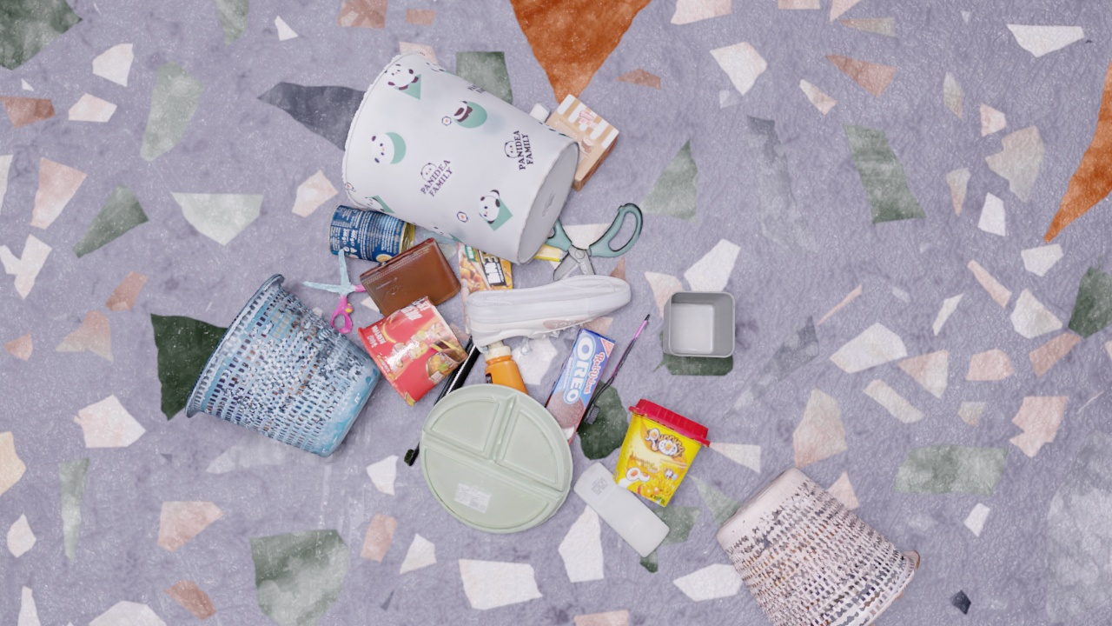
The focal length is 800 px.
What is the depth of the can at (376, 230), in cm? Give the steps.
Opposite edges: (329, 228), (412, 244)
Physical size ~ 12.3 cm
Apparent size = sqrt((412 - 329)**2 + (244 - 228)**2) = 85 px
Distance = focal length * physical size / apparent size = 800 * 12.3 / 85 = 115.8 cm
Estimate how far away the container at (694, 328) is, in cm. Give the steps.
Opposite edges: (662, 325), (735, 325)
Physical size ~ 10.4 cm
Apparent size = 735 - 662 = 73 px
Distance = focal length * physical size / apparent size = 800 * 10.4 / 73 = 114.0 cm
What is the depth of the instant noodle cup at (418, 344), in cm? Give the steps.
Opposite edges: (390, 314), (438, 384)
Physical size ~ 12.0 cm
Apparent size = sqrt((438 - 390)**2 + (384 - 314)**2) = 85 px
Distance = focal length * physical size / apparent size = 800 * 12.0 / 85 = 112.9 cm
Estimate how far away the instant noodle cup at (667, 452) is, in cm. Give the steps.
Opposite edges: (676, 412), (636, 494)
Physical size ~ 12.8 cm
Apparent size = sqrt((676 - 636)**2 + (494 - 412)**2) = 91 px
Distance = focal length * physical size / apparent size = 800 * 12.8 / 91 = 112.5 cm
